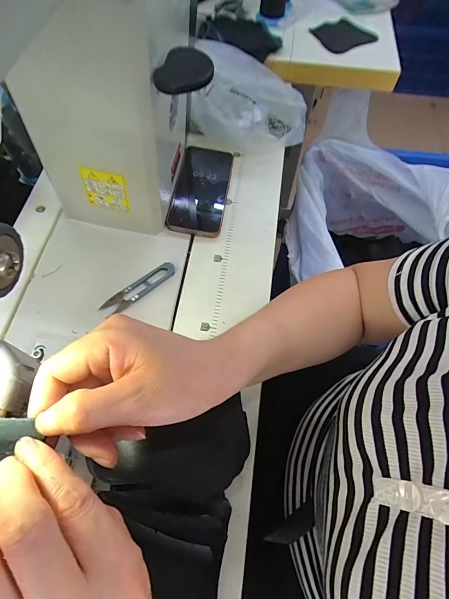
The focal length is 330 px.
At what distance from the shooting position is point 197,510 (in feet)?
0.884

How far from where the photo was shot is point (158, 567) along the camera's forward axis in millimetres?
238

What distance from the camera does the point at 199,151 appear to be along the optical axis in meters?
0.525

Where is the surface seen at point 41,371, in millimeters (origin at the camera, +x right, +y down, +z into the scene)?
(-101, 40, 180)

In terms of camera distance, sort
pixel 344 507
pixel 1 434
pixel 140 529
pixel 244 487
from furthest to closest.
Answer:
pixel 244 487 → pixel 140 529 → pixel 344 507 → pixel 1 434

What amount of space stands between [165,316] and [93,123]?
0.214 meters

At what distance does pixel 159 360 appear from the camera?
18.6cm

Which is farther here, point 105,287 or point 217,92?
point 217,92

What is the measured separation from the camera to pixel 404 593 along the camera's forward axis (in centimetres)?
17.1

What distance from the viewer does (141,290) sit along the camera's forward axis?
407mm

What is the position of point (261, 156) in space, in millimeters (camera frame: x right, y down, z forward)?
(60, -228, 519)

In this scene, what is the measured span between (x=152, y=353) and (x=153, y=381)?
1.6cm

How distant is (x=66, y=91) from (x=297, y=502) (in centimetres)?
47.9

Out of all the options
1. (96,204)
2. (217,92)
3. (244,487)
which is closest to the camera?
(244,487)

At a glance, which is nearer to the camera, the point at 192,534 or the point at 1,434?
the point at 1,434

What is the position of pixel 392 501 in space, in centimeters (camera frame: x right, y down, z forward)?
(10.1, 12.2, 19.7)

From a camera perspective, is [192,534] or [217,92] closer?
[192,534]

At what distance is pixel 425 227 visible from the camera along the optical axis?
0.783m

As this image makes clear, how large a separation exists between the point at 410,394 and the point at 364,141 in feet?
2.431

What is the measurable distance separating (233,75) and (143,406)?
491 millimetres

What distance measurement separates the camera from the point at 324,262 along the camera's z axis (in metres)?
0.620

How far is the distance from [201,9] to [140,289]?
61.0cm

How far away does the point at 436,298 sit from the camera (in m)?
0.244
